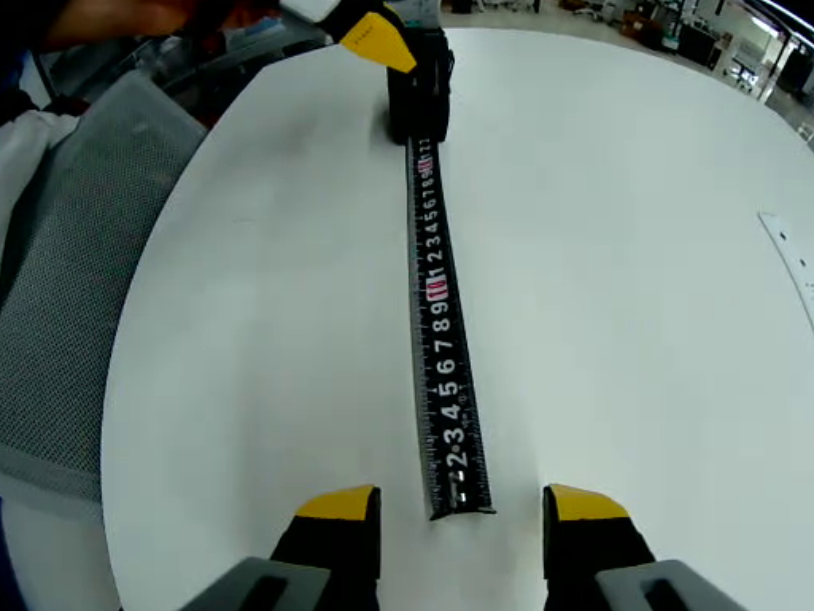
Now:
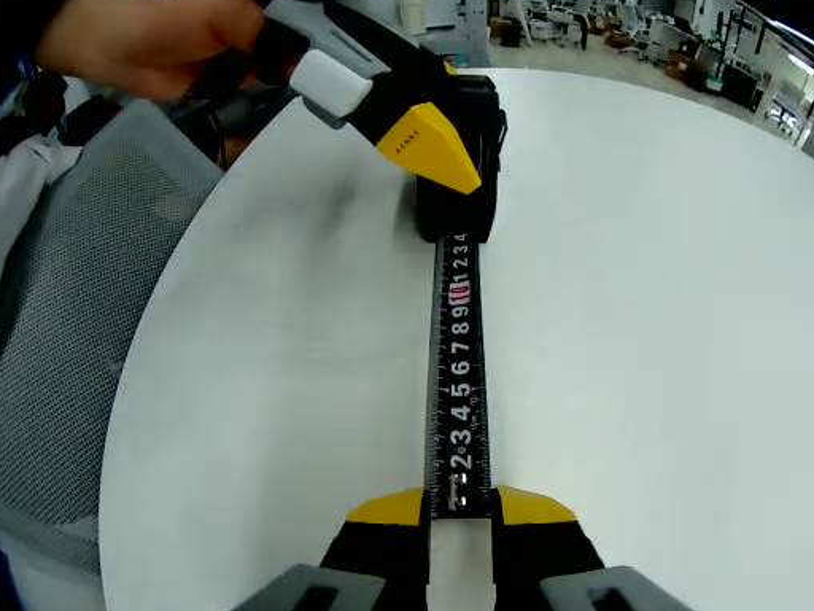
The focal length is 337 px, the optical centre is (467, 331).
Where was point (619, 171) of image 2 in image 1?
[550, 95]
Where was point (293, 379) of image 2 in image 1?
[293, 242]
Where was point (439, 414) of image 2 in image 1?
[413, 230]
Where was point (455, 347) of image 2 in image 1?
[422, 192]
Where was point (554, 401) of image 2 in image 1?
[500, 231]
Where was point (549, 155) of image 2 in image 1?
[491, 86]
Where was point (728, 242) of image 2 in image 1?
[648, 142]
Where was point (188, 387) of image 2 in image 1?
[196, 275]
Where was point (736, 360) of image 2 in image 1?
[655, 215]
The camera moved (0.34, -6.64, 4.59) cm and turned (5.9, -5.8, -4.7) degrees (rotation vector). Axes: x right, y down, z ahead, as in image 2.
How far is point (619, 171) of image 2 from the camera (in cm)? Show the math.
Match in image 1: (550, 95)
Lens distortion: too large to triangulate
Estimated depth ≈ 23.3 cm
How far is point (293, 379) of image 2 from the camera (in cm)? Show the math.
Match in image 1: (293, 242)
Lens distortion: too large to triangulate
Estimated depth ≈ 15.1 cm
